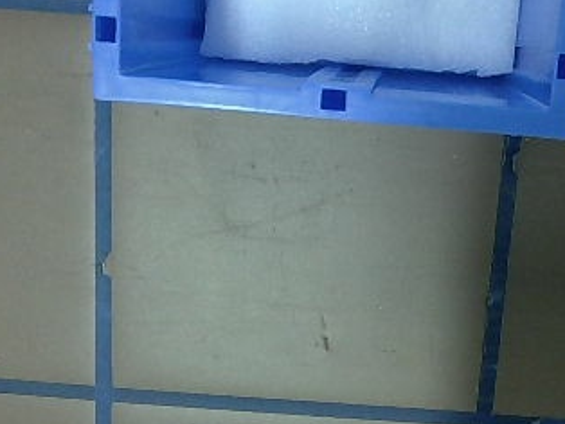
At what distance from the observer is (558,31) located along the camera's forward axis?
0.328 metres

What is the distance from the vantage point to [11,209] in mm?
513

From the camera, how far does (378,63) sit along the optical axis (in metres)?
0.443

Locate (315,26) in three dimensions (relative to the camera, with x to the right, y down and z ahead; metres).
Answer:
(0.018, -0.098, 0.442)

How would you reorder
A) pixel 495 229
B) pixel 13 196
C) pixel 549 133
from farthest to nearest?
1. pixel 13 196
2. pixel 495 229
3. pixel 549 133

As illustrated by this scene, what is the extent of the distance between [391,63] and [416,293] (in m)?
0.140

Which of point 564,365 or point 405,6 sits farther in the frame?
point 564,365

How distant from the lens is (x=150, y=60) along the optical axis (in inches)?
14.90

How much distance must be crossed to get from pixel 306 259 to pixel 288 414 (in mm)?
101

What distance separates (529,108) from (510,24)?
116mm

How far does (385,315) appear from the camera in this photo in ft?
1.633

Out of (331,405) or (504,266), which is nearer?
(504,266)

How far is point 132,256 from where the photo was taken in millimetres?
510

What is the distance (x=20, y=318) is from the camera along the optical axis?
0.528 metres

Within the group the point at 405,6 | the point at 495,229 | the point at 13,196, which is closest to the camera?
the point at 405,6

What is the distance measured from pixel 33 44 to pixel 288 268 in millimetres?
192

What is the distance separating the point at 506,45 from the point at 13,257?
1.027ft

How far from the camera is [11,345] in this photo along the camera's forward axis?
533mm

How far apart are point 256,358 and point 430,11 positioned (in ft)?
0.759

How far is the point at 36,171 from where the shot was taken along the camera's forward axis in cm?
50.6

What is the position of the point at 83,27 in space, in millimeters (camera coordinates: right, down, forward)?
(-110, -103, 483)

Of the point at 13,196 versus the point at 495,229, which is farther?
the point at 13,196

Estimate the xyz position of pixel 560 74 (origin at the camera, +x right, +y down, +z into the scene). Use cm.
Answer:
(11.2, -5.6, 32.5)
